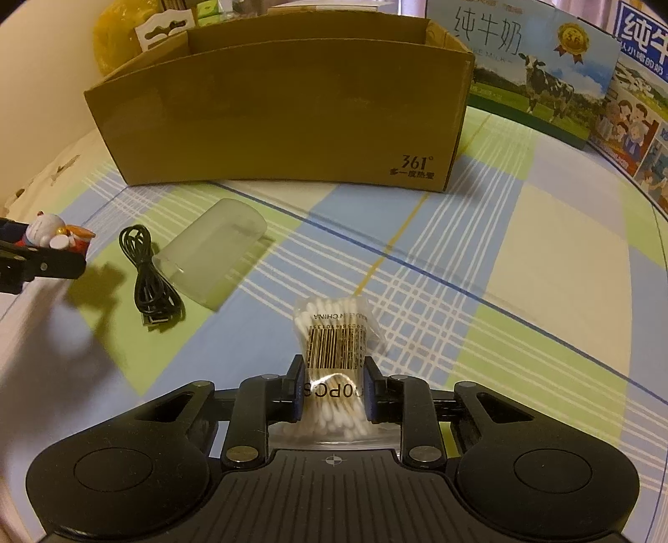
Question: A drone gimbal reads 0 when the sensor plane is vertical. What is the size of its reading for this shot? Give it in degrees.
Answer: 53°

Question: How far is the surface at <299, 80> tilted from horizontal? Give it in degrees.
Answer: 89°

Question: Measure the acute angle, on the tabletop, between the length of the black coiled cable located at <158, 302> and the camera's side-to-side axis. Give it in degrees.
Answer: 53°

